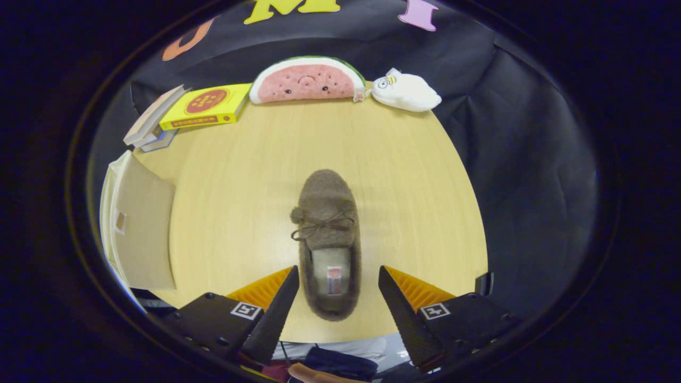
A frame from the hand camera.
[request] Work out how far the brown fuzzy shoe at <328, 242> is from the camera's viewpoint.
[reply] 0.199 m
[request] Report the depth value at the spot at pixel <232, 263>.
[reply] 0.212 m
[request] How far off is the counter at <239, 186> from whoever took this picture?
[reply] 0.275 m
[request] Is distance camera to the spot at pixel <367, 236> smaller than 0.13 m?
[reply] No
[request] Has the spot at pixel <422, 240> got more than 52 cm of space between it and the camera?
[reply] No
